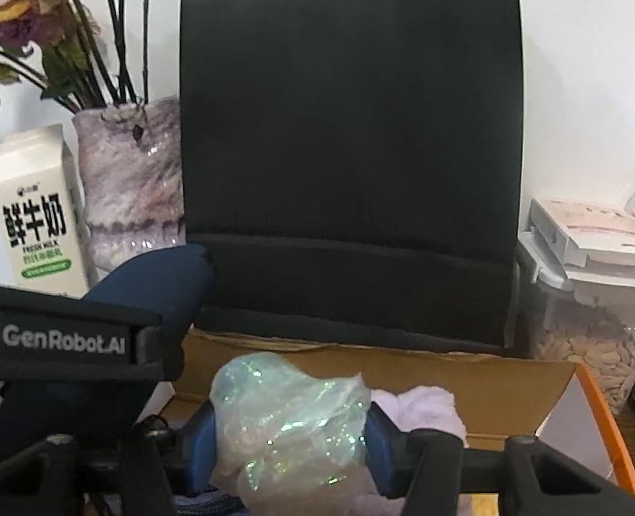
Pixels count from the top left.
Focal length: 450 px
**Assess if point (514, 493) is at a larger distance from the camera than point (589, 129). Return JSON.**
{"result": false}

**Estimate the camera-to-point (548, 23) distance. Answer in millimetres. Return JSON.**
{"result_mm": 320}

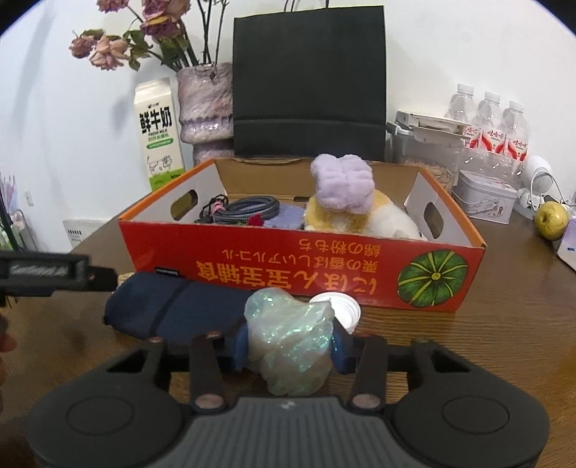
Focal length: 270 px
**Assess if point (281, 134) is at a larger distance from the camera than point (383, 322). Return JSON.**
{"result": true}

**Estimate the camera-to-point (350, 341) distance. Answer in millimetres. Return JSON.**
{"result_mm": 101}

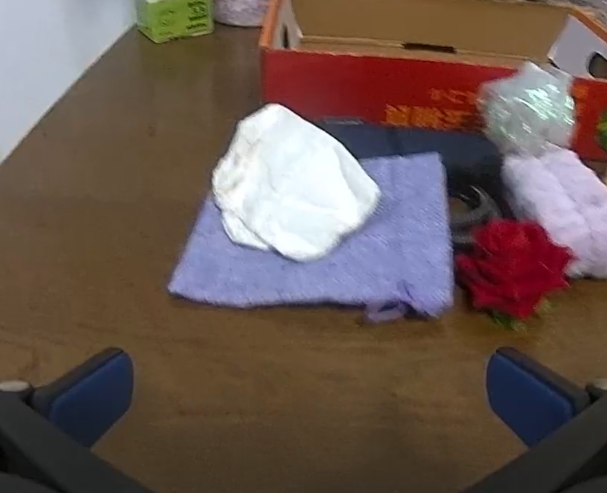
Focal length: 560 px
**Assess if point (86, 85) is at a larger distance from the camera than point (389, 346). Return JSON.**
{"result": true}

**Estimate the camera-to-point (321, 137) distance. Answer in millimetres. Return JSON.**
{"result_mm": 315}

